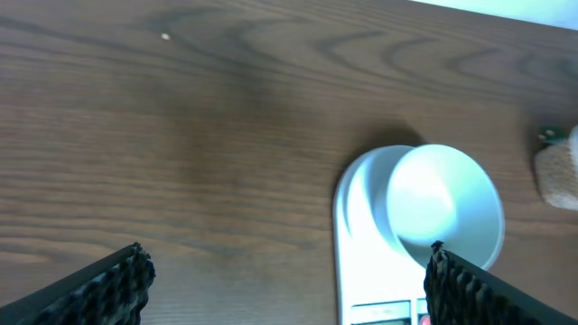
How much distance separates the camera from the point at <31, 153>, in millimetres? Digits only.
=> 265
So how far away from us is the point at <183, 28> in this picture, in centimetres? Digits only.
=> 33
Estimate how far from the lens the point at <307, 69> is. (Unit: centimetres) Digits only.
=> 36
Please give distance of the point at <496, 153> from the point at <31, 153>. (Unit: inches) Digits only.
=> 21
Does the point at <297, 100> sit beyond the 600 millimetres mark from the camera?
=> no
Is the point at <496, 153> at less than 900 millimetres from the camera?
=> yes
